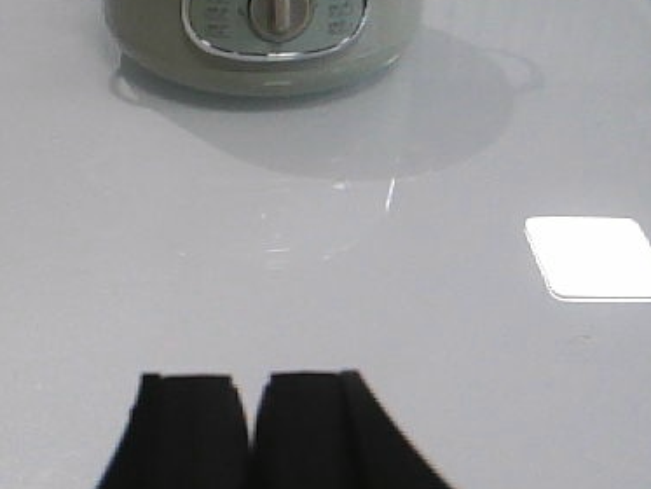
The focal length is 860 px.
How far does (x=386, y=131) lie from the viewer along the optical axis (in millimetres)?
596

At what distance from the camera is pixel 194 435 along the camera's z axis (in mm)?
103

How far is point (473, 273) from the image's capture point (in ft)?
1.580

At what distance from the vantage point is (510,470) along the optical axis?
38.4 cm

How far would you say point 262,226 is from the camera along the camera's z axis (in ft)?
1.642

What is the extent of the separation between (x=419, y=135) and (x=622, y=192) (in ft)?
0.432

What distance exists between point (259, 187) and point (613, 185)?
0.730 ft

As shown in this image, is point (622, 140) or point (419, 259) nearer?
point (419, 259)

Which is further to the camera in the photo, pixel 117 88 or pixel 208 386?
pixel 117 88

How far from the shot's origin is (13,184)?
523 mm

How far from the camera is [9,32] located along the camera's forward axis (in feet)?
2.261

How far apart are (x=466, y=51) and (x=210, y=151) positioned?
0.827ft

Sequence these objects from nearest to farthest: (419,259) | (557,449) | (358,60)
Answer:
(557,449), (419,259), (358,60)

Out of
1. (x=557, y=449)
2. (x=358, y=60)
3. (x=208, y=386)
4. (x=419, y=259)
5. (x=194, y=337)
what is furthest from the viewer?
(x=358, y=60)

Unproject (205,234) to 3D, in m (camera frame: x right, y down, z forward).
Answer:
(-0.069, -0.005, 0.490)

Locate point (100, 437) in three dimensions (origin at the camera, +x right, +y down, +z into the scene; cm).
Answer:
(-10.0, 8.5, 37.8)

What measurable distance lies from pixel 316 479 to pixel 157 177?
455mm

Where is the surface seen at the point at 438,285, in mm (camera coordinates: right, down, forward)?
(60, 22, 471)

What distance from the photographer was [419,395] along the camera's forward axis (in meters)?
0.410

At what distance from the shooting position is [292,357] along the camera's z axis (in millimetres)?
420

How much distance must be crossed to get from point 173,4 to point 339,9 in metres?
0.109

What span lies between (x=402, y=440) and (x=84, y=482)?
0.292 meters

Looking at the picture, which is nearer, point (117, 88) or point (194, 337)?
point (194, 337)
